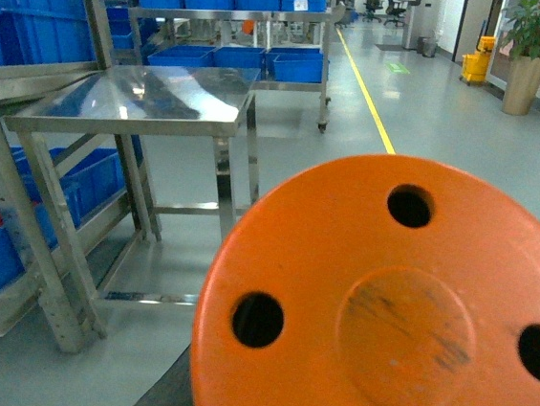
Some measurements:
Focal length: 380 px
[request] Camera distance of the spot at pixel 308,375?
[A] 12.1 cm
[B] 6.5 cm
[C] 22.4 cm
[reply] [B]
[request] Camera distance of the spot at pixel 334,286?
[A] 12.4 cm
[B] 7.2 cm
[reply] [B]
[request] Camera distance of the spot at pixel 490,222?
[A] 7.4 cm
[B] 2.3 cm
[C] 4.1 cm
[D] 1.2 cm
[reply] [A]
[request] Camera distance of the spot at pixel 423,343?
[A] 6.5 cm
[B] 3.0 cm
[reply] [A]
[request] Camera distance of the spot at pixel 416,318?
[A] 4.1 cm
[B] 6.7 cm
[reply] [B]
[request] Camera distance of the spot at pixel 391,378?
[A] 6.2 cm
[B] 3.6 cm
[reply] [A]
